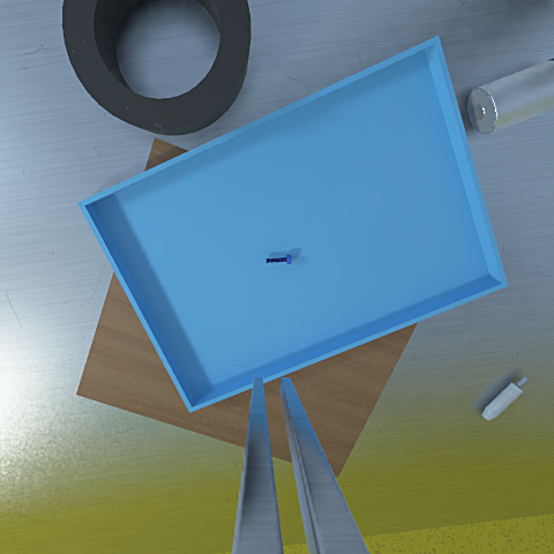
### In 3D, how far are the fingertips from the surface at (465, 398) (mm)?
The surface at (465, 398) is 324 millimetres away.

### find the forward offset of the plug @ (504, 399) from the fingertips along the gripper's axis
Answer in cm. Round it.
About 21 centimetres along the axis.

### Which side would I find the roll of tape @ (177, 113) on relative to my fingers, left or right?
Hmm, left.

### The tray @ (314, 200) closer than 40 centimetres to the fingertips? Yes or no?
Yes

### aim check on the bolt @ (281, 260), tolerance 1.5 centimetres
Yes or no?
No

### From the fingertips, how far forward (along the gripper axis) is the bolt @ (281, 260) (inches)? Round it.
Around 8 inches to go.

